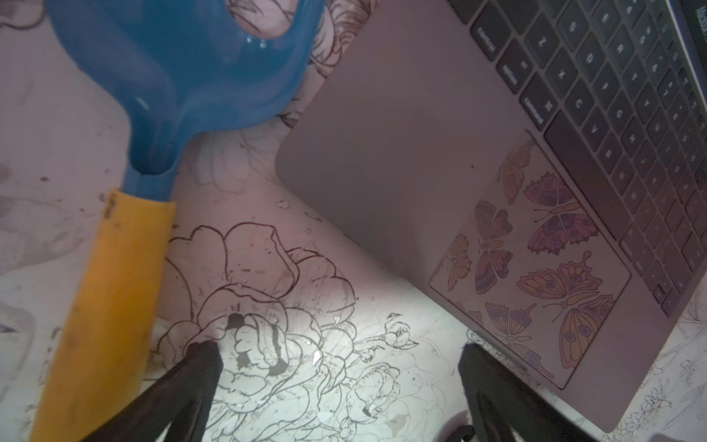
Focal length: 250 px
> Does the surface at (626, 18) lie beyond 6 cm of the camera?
yes
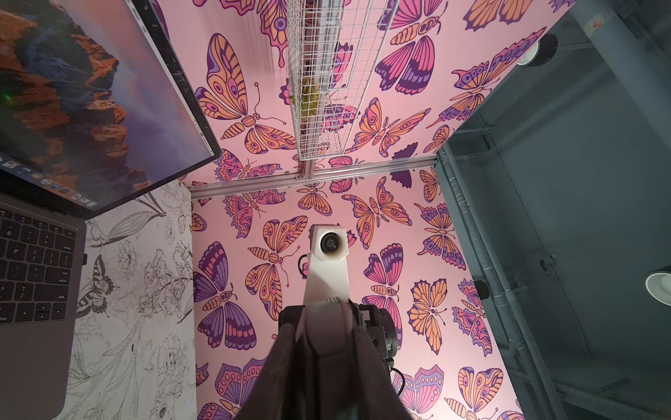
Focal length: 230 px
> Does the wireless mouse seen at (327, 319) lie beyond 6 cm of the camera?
yes
